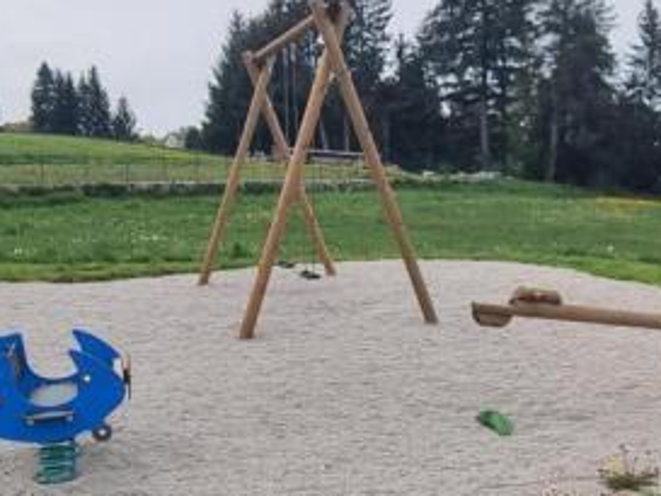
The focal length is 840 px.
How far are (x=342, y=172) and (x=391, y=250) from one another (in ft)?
66.8

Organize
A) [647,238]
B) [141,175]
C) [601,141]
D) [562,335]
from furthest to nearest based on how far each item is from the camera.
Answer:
[601,141], [141,175], [647,238], [562,335]

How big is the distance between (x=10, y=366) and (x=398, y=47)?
5058 centimetres

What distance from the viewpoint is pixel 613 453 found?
4.21 meters

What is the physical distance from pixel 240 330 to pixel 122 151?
51.3m

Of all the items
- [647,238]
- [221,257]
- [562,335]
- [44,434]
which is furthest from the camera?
[647,238]

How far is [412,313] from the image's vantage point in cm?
817

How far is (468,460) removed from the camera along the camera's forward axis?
13.7 feet

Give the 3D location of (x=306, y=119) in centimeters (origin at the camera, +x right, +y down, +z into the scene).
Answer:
(-19, -107, 739)

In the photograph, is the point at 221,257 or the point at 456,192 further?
the point at 456,192

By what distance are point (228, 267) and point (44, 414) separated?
7148 millimetres

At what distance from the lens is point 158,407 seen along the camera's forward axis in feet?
17.0

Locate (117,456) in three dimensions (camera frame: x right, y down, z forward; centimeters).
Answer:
(-109, 108, 435)

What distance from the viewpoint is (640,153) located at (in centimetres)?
4746

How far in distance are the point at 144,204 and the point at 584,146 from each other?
30613mm

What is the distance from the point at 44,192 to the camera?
23341mm

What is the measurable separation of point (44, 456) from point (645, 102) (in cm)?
5192

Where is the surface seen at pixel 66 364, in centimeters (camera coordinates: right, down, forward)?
(-191, 86, 628)

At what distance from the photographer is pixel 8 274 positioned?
34.2 ft

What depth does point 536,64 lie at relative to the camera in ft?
160

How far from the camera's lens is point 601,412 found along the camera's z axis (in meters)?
5.00

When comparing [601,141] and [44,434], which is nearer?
[44,434]
